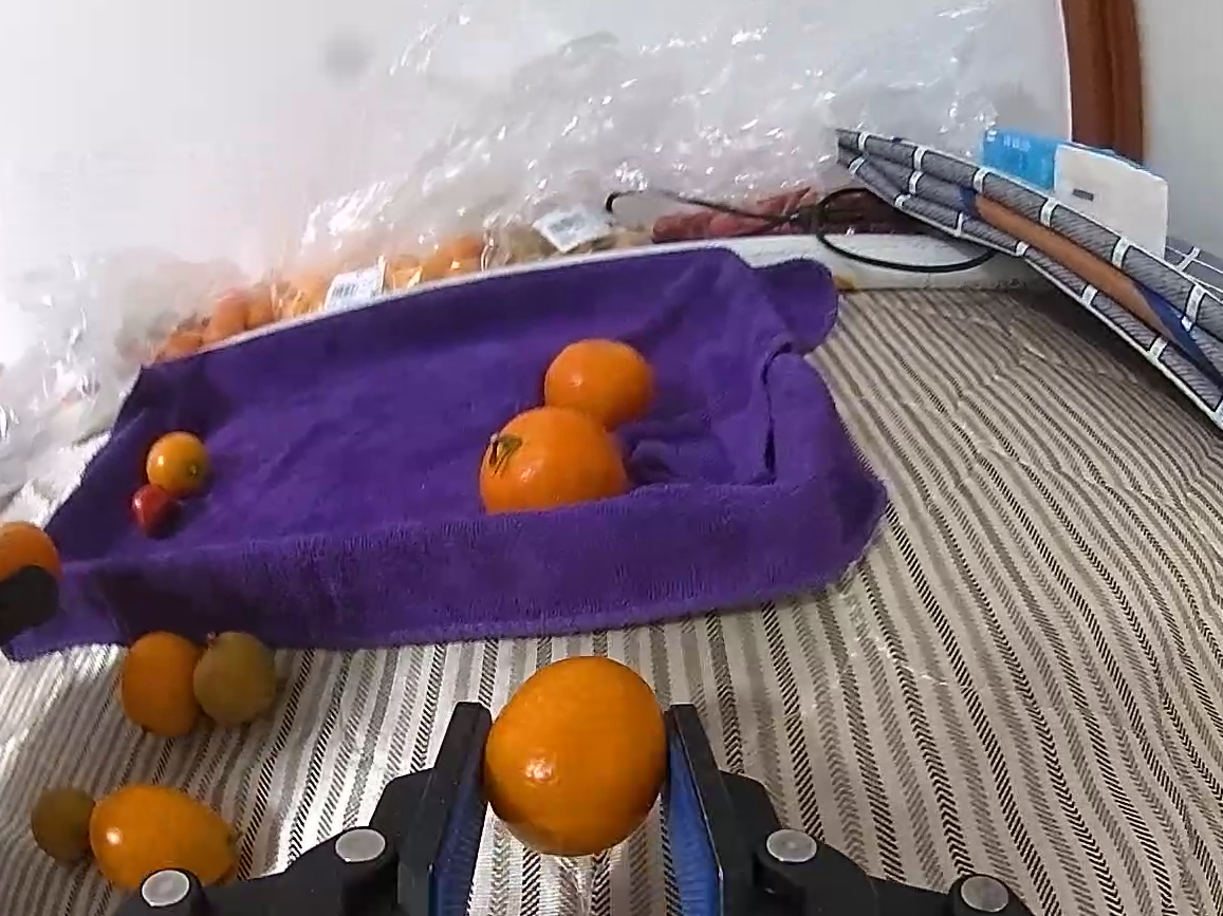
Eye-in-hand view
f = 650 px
depth of the smaller orange seen at (573, 752): 9.6 centimeters
the smaller orange seen at (573, 752) width (real): 2.9 centimeters
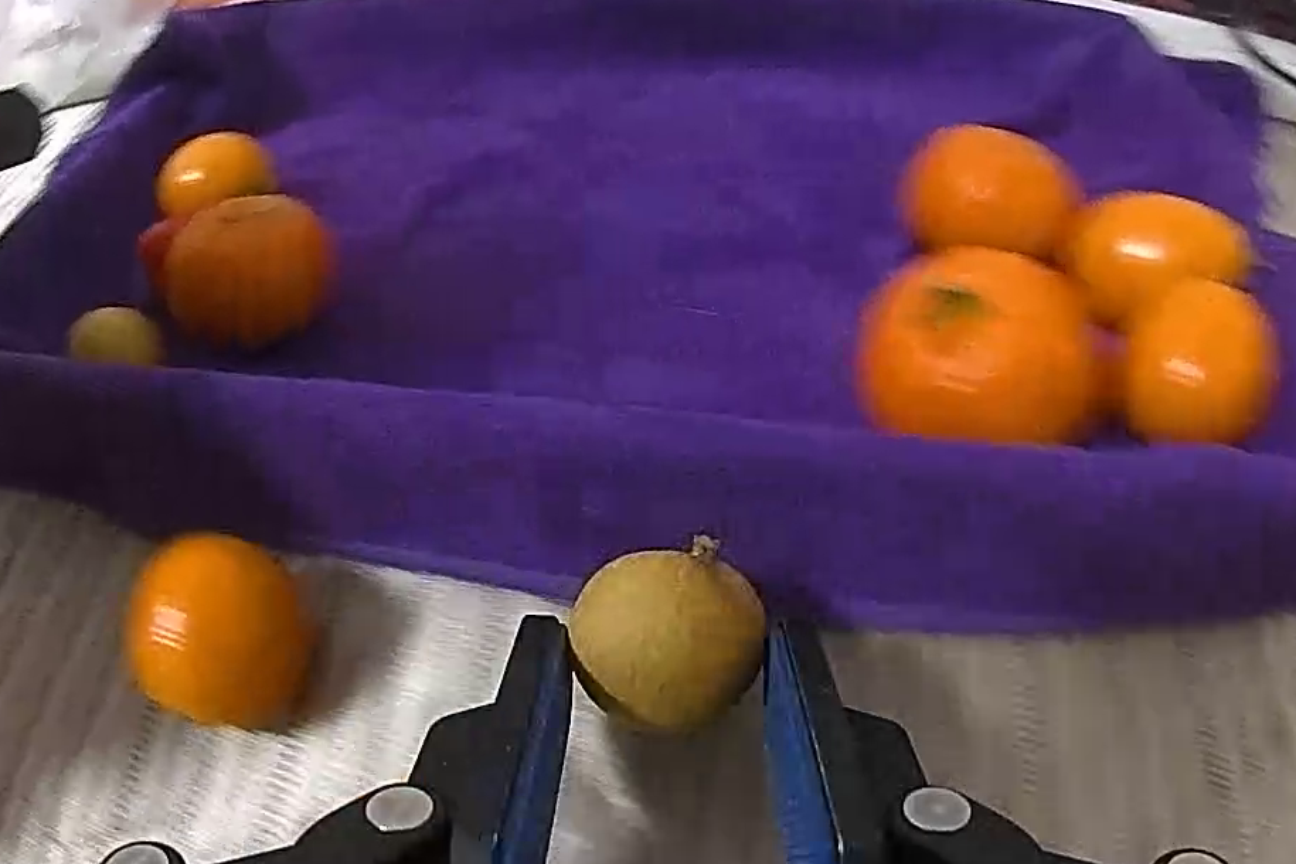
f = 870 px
depth of the loose orange seen at (218, 628): 12.2 centimeters
the yellow-brown round fruit seen at (669, 643) width (real): 2.6 centimeters
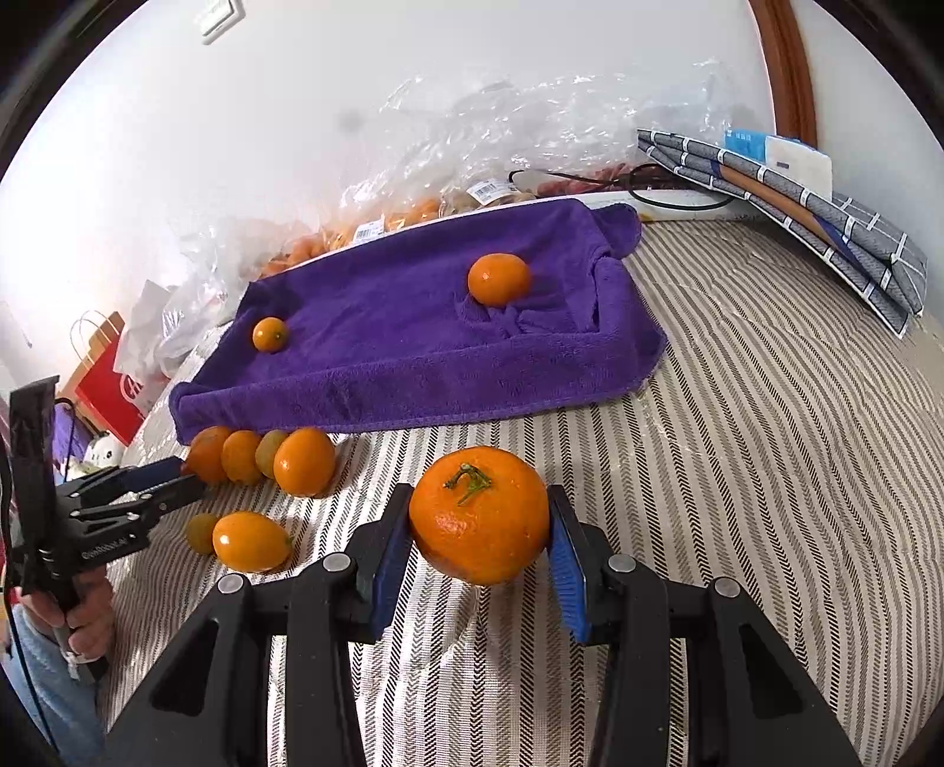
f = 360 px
depth of the tray seen at (413, 366): 16.0 centimeters
the large orange tangerine seen at (479, 512) width (real): 4.0 centimeters
